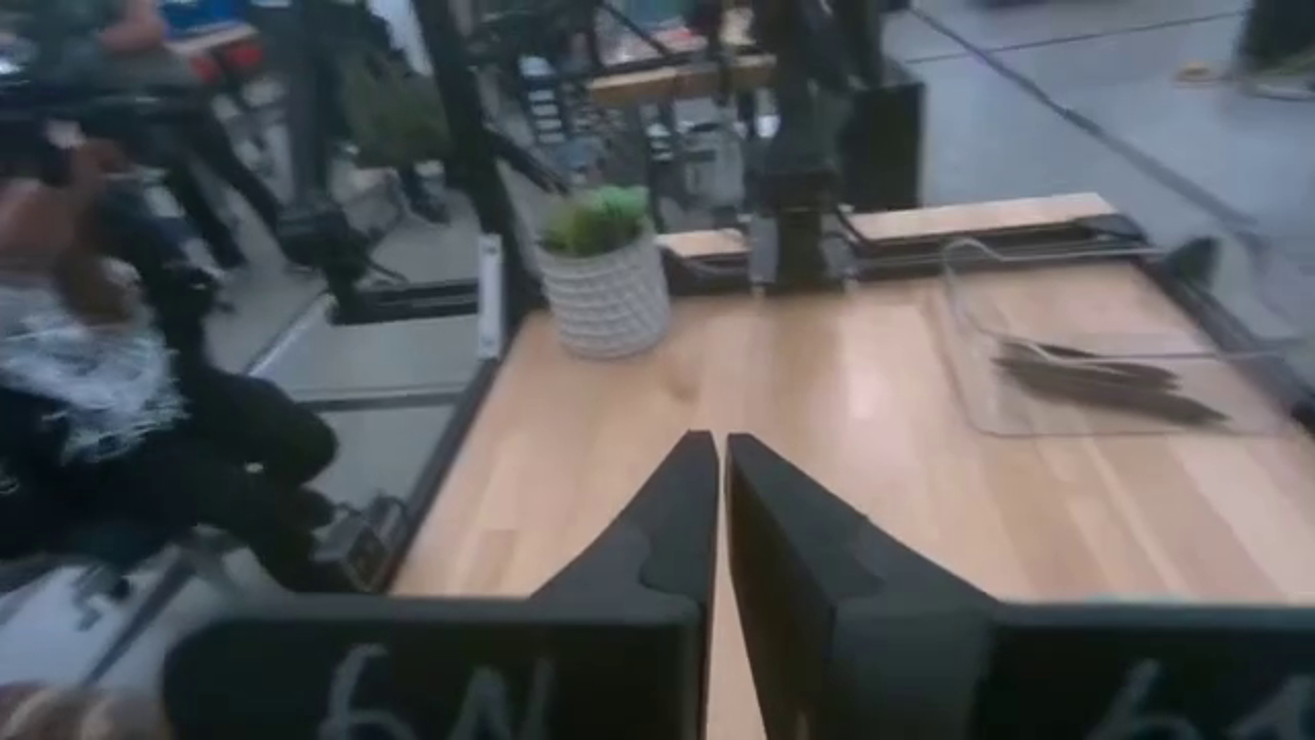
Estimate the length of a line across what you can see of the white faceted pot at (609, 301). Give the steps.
Real size ≈ 12.9 cm
Edge pixels: (552, 308), (667, 288)
Size in the image = √((667 - 552)² + (308 - 288)²) = 117 px
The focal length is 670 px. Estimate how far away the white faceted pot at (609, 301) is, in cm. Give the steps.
Distance from the camera = focal length × real size / size in the image = 670 × 12.9 / 117 = 73.9 cm
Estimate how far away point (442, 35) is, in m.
0.677
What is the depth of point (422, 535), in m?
0.565
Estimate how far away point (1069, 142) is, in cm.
318.5
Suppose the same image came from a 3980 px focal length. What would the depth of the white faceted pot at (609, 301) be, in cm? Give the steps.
Distance from the camera = focal length × real size / size in the image = 3980 × 12.9 / 117 = 438.8 cm
